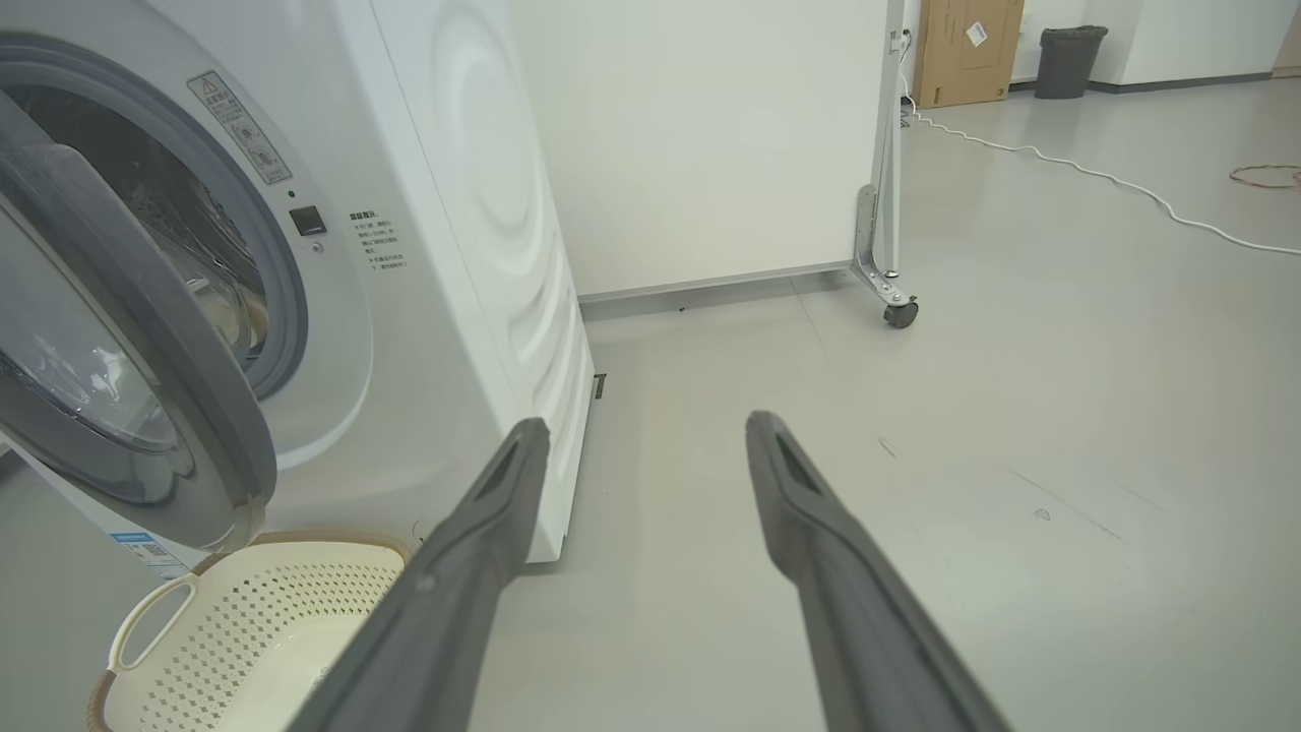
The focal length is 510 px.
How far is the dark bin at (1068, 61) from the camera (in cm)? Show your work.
Real size ≈ 24.4 cm
Opposite edges: (1041, 58), (1092, 65)
Size in the image = sqrt((1092 - 1041)^2 + (65 - 58)^2) = 51 px
Distance from the camera = focal length * real size / size in the image = 510 * 24.4 / 51 = 244.0 cm
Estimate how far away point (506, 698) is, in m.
0.520
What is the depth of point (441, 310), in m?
0.418
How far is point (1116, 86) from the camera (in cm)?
239.8
